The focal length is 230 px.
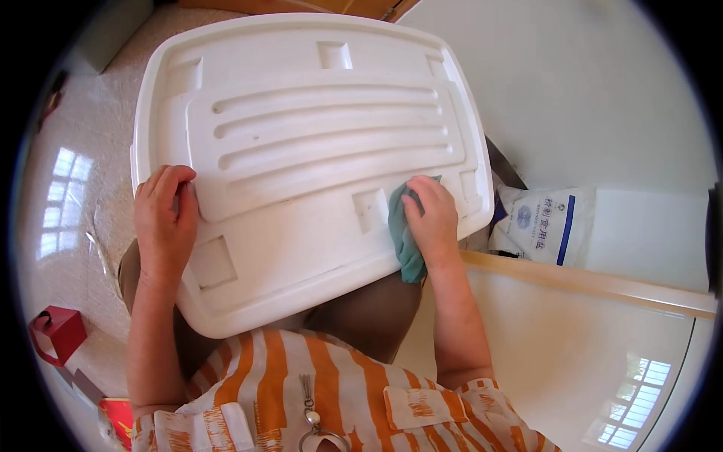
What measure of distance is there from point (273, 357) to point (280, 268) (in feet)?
0.353

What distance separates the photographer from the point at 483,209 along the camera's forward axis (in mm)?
438

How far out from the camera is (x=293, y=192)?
0.885 feet

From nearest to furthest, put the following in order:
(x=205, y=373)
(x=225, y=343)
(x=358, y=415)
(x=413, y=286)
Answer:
1. (x=358, y=415)
2. (x=205, y=373)
3. (x=225, y=343)
4. (x=413, y=286)

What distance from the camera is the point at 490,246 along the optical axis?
102.7 cm

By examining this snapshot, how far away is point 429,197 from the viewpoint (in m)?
0.301

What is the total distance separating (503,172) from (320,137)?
3.397ft

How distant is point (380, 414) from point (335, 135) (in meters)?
0.317

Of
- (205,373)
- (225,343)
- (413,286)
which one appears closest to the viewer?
(205,373)

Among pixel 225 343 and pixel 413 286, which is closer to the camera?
pixel 225 343

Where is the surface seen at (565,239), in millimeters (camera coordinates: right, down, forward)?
(826, -6, 733)

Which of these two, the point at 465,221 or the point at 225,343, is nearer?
the point at 225,343

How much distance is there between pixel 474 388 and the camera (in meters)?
0.235

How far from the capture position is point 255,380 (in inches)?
6.02

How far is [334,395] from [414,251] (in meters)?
0.207

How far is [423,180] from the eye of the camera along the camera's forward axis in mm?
319

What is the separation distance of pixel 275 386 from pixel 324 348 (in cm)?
10.0

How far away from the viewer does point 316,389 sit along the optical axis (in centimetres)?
16.2

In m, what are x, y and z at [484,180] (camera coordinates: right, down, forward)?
(0.231, -0.124, 0.426)

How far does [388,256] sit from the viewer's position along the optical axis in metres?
0.329

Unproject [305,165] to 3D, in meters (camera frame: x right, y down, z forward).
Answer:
(-0.084, -0.094, 0.272)

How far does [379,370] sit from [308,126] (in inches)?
11.67
